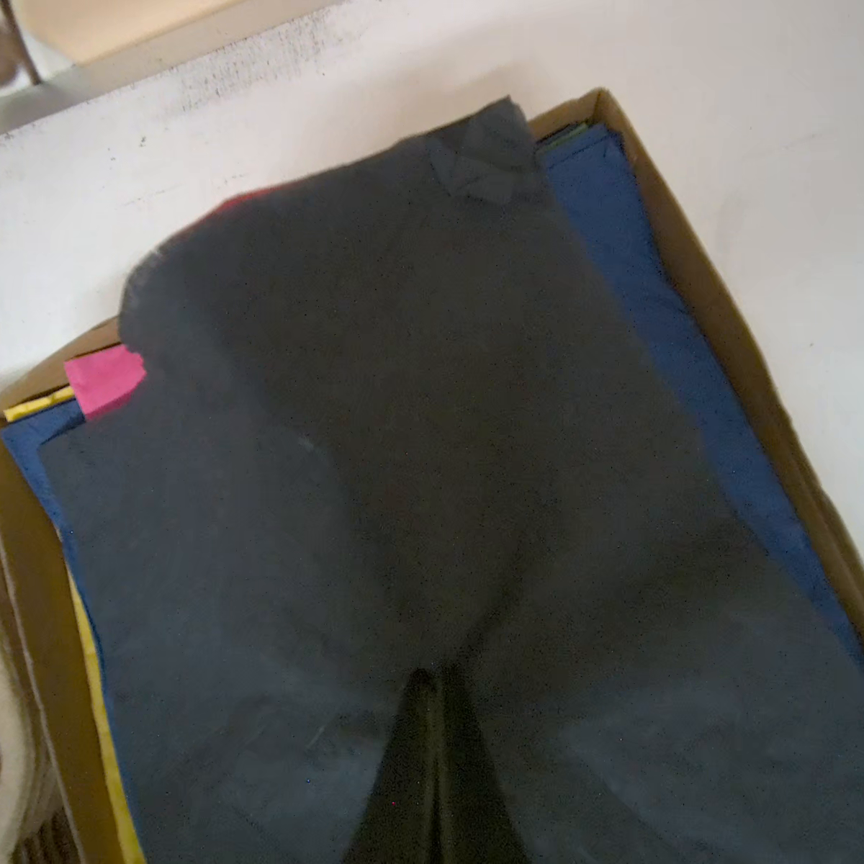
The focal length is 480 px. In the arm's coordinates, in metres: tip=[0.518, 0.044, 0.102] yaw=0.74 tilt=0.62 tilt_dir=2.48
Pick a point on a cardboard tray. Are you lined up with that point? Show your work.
Cardboard tray: pixel (37, 577)
Where the gripper would land, going straight down: (459, 609)
Gap right in the image ≈ -0.117 m
Gap up in the image ≈ 0.015 m
Image right, in the arm's axes = (cos(yaw), sin(yaw)) = (cos(0.74), sin(0.74)) = (0.738, 0.674)
Image up, in the arm's axes = (-sin(yaw), cos(yaw)) = (-0.674, 0.738)
Move = gap right · image right + gap up · image up = -0.117 · (0.738, 0.674) + 0.015 · (-0.674, 0.738) = (-0.096, -0.068) m
Goal = tip + move = (0.518, 0.044) + (-0.096, -0.068) = (0.422, -0.024) m
Distance to move = √((-0.096)² + (-0.068)²) = 0.118 m
Lined up (within 0.02 m)? 0.118 ≥ 0.02, so no
